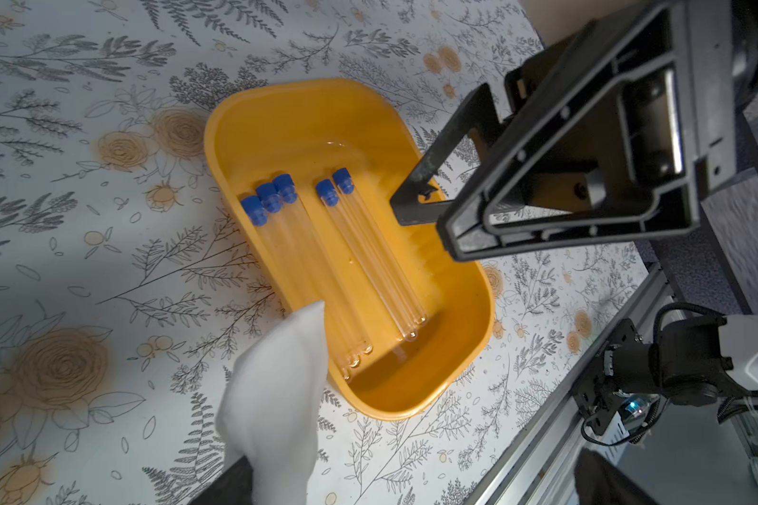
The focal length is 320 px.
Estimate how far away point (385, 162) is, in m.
0.316
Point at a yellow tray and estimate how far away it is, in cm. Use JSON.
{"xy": [300, 124], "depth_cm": 27.3}
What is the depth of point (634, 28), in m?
0.081
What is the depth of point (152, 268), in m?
0.222
